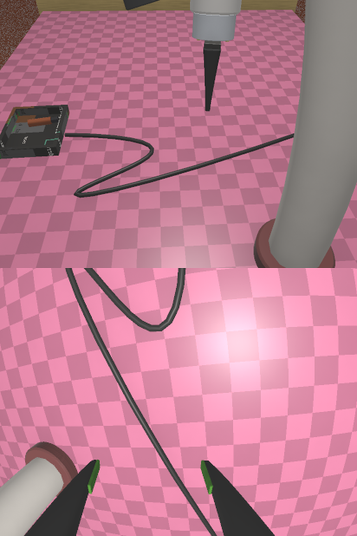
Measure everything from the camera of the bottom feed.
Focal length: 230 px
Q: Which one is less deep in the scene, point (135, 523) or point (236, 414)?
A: point (236, 414)
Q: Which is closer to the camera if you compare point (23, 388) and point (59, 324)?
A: point (59, 324)
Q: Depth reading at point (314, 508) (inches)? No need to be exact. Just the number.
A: 10
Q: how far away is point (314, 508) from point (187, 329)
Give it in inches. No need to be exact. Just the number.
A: 11
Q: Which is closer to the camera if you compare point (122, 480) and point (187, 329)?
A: point (187, 329)
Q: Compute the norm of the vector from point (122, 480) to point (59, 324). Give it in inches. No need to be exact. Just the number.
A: 8
